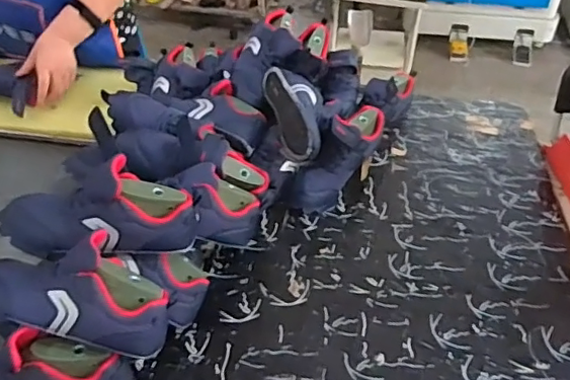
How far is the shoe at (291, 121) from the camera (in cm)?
101.1
